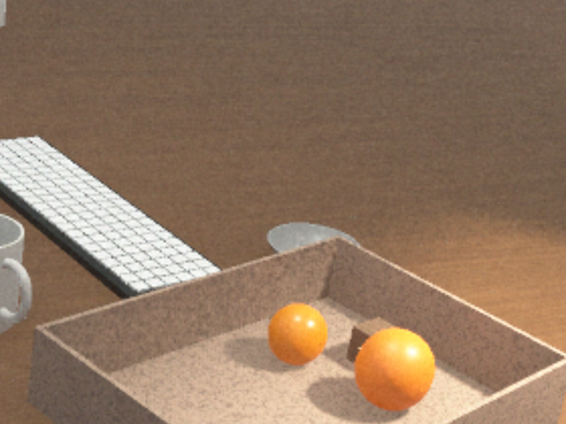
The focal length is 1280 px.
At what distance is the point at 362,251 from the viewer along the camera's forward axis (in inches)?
53.64

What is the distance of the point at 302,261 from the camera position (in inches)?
53.14

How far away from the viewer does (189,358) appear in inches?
48.92

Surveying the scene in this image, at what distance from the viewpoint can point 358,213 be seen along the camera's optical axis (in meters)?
1.652

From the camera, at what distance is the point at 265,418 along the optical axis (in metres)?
1.166

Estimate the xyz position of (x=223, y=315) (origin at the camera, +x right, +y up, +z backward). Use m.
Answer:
(-0.060, -0.104, -1.287)

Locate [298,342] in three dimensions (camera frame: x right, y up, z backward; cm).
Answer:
(1.4, -12.4, -122.9)

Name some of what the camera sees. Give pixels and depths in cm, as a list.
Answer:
- keyboard [83, 217]: 146.8 cm

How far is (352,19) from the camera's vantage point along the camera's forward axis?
258.2cm

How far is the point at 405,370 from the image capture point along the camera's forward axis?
46.10 inches

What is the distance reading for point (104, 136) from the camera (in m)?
1.762
